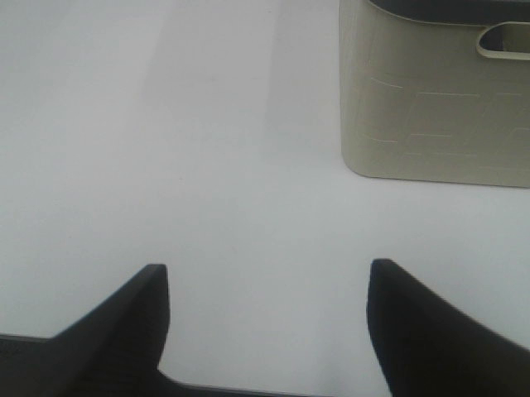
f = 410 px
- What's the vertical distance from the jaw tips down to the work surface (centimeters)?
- The tips are 23.2cm up.
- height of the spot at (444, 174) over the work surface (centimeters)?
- It's 1.8cm up.
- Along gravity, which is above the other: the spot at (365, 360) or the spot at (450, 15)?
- It's the spot at (450, 15).
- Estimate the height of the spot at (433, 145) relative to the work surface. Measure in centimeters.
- It's 6.2cm up.
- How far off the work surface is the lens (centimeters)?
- It's 34.8cm up.
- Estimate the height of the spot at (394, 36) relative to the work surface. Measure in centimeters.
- Its height is 17.1cm.
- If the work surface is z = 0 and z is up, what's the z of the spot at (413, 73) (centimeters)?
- It's 14.3cm up.
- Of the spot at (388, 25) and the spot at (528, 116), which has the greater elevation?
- It's the spot at (388, 25).
